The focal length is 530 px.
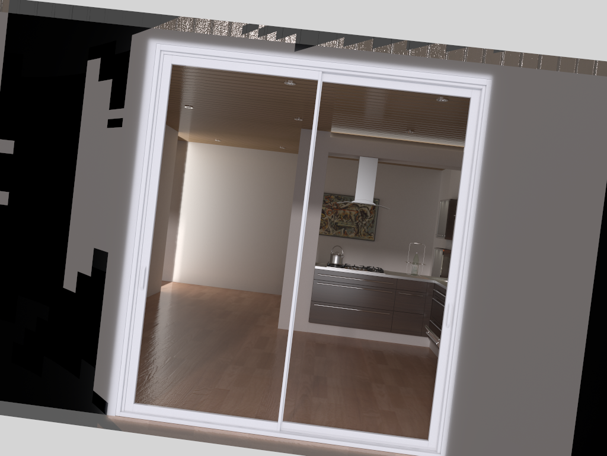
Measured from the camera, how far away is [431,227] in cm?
991

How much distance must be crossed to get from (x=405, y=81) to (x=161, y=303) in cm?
551

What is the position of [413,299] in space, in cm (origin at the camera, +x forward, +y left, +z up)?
(694, -145, -94)

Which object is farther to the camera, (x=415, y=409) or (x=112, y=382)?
(x=415, y=409)

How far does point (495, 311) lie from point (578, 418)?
0.91 meters

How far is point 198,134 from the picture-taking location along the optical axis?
885 cm

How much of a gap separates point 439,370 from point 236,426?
4.80ft

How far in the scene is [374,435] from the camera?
12.0 feet

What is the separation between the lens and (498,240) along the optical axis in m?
3.56

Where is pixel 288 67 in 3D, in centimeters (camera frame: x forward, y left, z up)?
(362, 10, 110)

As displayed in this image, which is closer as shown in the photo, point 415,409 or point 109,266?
point 109,266

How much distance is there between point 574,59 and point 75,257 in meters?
3.66

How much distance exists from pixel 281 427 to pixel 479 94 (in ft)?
8.79

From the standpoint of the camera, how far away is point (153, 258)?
8312 millimetres

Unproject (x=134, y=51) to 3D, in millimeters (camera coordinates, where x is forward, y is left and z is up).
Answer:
(3623, 1167, 1216)

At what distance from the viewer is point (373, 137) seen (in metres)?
7.03

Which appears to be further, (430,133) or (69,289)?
(430,133)

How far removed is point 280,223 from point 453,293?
6.58 meters

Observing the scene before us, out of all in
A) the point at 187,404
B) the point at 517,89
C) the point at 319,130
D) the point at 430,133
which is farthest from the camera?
the point at 319,130

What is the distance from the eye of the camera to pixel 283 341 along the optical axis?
6.39 m

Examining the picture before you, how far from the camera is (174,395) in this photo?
4.19 m

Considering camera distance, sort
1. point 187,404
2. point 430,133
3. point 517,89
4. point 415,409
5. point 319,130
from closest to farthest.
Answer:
point 517,89, point 187,404, point 415,409, point 430,133, point 319,130

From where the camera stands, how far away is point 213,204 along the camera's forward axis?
10055 millimetres
